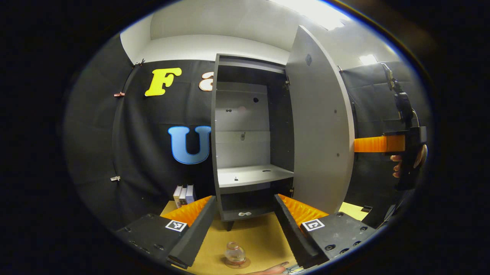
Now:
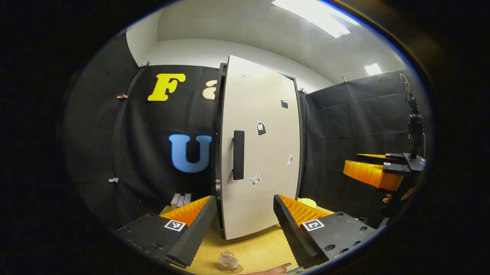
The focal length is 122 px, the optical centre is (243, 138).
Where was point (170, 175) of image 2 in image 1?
[171, 168]
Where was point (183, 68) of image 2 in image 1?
[178, 63]
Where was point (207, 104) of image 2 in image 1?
[204, 95]
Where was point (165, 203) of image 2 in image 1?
[167, 197]
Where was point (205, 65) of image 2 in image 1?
[201, 58]
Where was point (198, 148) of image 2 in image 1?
[197, 138]
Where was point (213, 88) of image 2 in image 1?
[210, 80]
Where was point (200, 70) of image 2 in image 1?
[195, 63]
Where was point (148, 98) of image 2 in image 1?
[145, 94]
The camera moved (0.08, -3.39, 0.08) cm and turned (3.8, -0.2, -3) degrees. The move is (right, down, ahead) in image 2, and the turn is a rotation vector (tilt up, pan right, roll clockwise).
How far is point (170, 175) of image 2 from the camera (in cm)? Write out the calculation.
Same point in image 1: (171, 168)
Lens distortion: too large to triangulate
Estimated depth ~ 73.9 cm
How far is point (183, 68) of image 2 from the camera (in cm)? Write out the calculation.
Same point in image 1: (178, 63)
Lens distortion: too large to triangulate
Estimated depth ~ 85.6 cm
